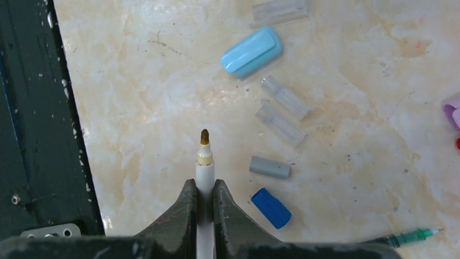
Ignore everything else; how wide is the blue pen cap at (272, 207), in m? Around 0.016 m, I'd say.
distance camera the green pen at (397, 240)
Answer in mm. Roughly 194 mm from the viewpoint.
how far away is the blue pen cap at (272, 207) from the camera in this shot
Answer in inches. Looks like 8.1 in.
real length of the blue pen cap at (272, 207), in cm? around 3.2 cm
